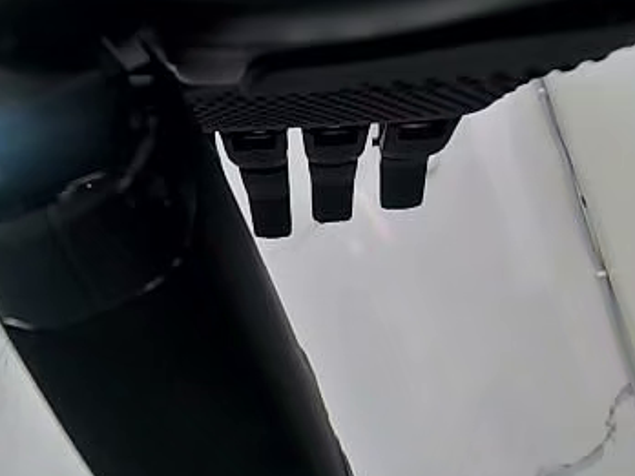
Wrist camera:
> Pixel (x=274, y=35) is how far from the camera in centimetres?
5.3cm
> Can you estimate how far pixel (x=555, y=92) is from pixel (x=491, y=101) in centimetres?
63.8cm
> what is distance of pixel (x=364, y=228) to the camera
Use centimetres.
68.4cm
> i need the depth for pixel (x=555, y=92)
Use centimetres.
65.7cm
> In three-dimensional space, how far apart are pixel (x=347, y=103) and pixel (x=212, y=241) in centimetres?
2.8cm
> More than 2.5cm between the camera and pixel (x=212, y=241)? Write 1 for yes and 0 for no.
1
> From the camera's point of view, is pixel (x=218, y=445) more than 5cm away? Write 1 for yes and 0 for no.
1
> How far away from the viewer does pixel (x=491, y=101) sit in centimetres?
8.2cm
